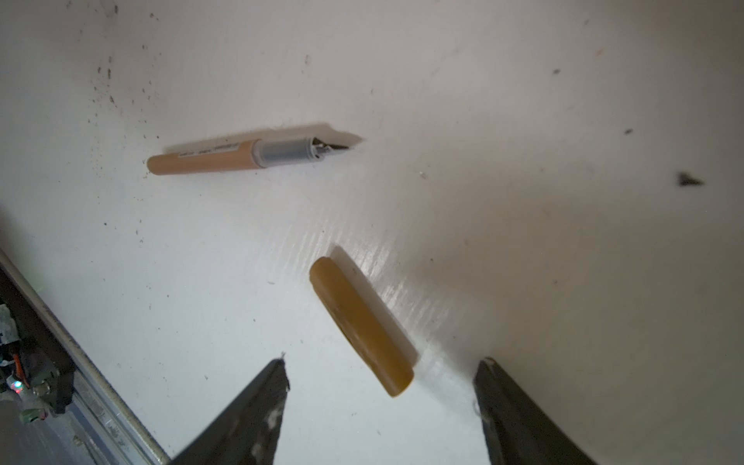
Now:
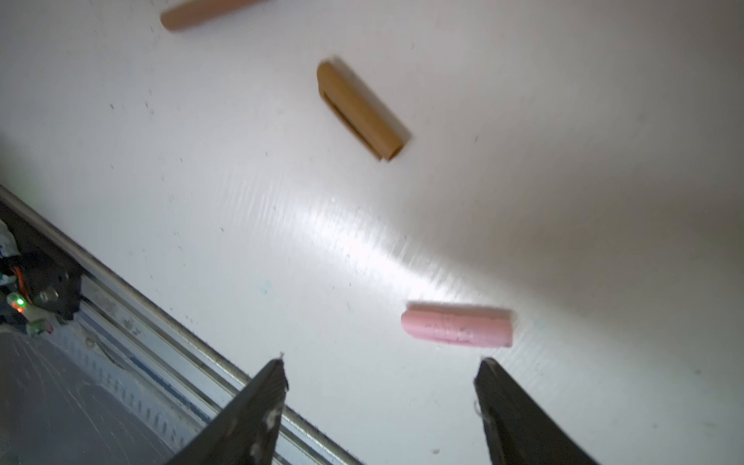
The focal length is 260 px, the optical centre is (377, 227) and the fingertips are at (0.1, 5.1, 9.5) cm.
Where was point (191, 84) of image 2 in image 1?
[178, 228]
